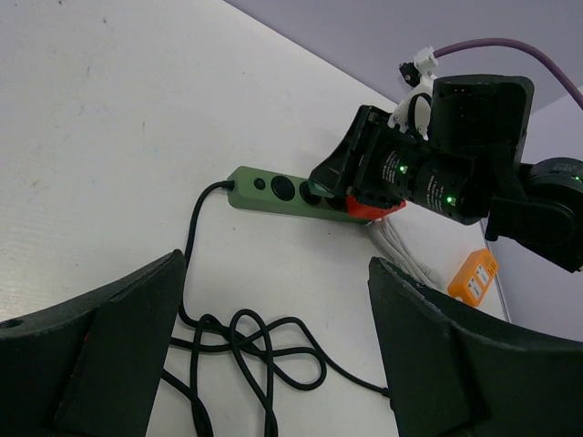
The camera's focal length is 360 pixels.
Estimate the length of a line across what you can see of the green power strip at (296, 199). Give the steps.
True size ≈ 5.2 cm
Opposite edges: (295, 214), (300, 177)
Size in the image = sqrt((300 - 295)^2 + (214 - 177)^2) = 37 px
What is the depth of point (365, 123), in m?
0.370
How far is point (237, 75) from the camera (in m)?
0.543
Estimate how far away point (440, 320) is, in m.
0.083
